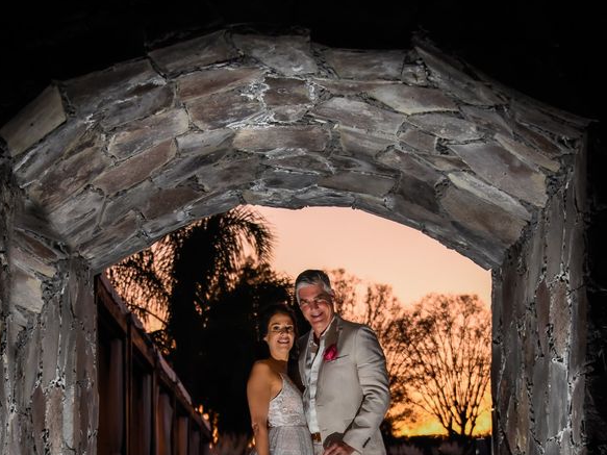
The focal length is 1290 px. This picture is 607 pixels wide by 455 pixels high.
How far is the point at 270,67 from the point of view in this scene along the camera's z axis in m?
4.12

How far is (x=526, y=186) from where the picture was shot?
14.8ft

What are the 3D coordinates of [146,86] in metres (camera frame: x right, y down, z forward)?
(-0.49, -0.44, 4.02)

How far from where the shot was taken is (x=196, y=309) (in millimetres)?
20609

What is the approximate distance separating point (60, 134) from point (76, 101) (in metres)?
0.18

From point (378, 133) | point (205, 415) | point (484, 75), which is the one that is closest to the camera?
point (484, 75)

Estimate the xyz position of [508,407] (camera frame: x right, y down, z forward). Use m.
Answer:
(0.86, 0.76, 5.43)

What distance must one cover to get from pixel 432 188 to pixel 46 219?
1.53 meters

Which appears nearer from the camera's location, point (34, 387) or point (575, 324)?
point (575, 324)

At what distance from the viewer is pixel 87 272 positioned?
18.4 ft

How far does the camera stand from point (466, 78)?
3.85m

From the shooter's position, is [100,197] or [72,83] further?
[100,197]

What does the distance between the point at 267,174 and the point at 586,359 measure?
6.69 feet

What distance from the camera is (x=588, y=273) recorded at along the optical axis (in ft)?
12.2

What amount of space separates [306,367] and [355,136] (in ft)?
3.71

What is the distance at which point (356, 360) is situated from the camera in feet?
17.3

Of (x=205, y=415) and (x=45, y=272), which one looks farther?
(x=205, y=415)

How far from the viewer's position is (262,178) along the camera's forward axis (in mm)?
5452

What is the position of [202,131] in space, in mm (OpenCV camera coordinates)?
(-364, -345, 4646)

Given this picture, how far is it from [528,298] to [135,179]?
1554 millimetres

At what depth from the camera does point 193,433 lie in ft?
45.3

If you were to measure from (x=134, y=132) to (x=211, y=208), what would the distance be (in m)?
1.34

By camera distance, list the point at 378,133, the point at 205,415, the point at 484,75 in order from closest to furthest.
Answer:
the point at 484,75, the point at 378,133, the point at 205,415
